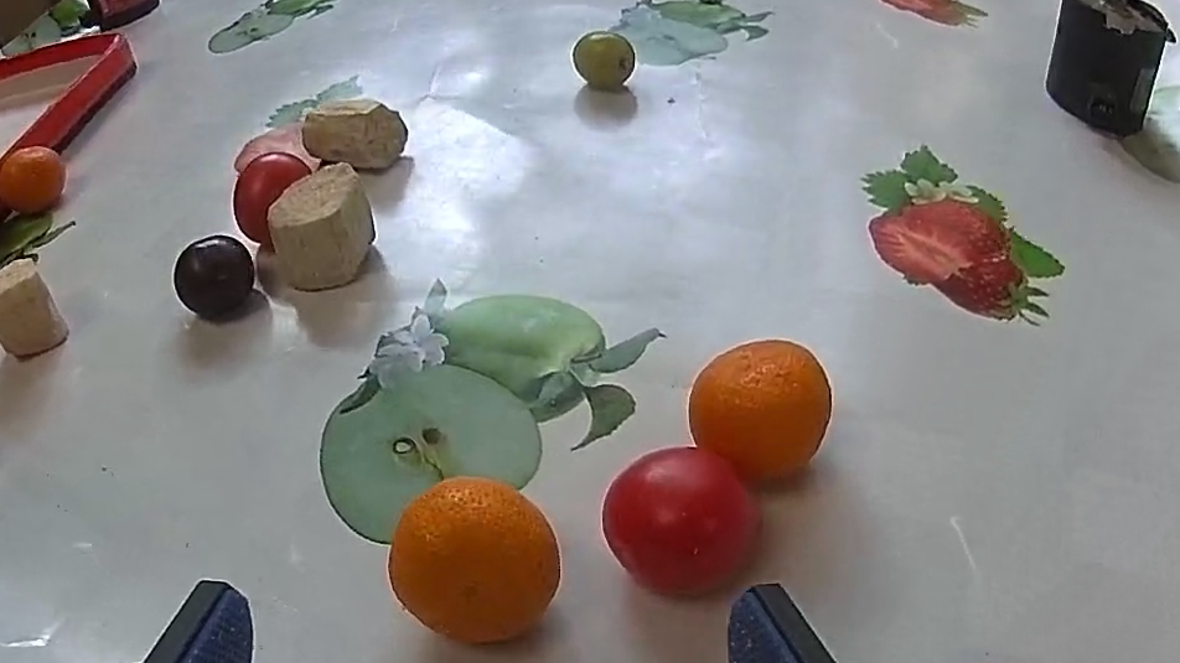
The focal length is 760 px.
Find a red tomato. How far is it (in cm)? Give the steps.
Pixel: (678, 518)
Endpoints: (635, 461), (726, 582)
Span in the image = √((726 − 635)² + (582 − 461)²) = 151 px
Real span ≈ 3.2 cm
Distance = focal length × real span / span in the image = 760 × 3.2 / 151 = 16.1 cm
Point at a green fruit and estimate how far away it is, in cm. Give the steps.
Pixel: (438, 423)
Endpoints: (325, 489), (523, 407)
Span in the image = √((523 − 325)² + (489 − 407)²) = 214 px
Real span ≈ 5.7 cm
Distance = focal length × real span / span in the image = 760 × 5.7 / 214 = 20.2 cm
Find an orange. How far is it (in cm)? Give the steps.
Pixel: (471, 563)
Endpoints: (398, 521), (552, 598)
Span in the image = √((552 − 398)² + (598 − 521)²) = 172 px
Real span ≈ 3.4 cm
Distance = focal length × real span / span in the image = 760 × 3.4 / 172 = 15.0 cm
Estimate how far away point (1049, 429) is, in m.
0.171
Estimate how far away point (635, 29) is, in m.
0.356
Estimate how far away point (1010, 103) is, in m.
0.281
